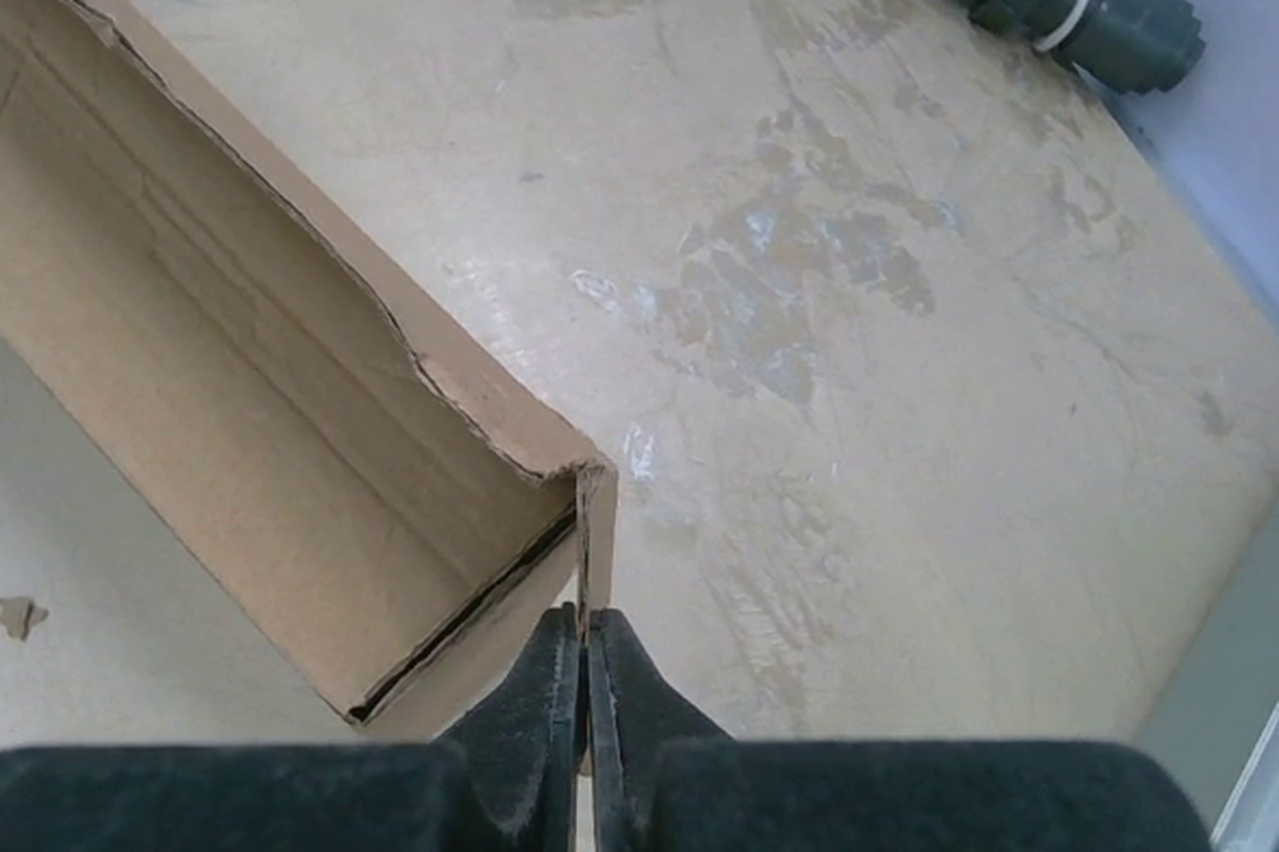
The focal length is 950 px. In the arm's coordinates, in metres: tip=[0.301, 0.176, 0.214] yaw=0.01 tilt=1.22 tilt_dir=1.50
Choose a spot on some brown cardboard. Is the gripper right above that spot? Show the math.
Brown cardboard: at (359, 472)
Going straight down, the gripper lands at: (474, 729)
Offset right in the picture ≈ -0.037 m
Offset up in the picture ≈ 0.022 m
Picture right, in the arm's axes = (cos(yaw), sin(yaw)) = (cos(0.01), sin(0.01)) = (1.000, 0.010)
Picture up, in the arm's axes = (-sin(yaw), cos(yaw)) = (-0.010, 1.000)
Move = offset right × picture right + offset up × picture up = -0.037 × (1.000, 0.010) + 0.022 × (-0.010, 1.000) = (-0.037, 0.022) m
Target = tip + move = (0.301, 0.176) + (-0.037, 0.022) = (0.264, 0.198) m
Distance to move = √((-0.037)² + 0.022²) = 0.043 m
Lined up (within 0.02 m)? 0.043 ≥ 0.02, so no
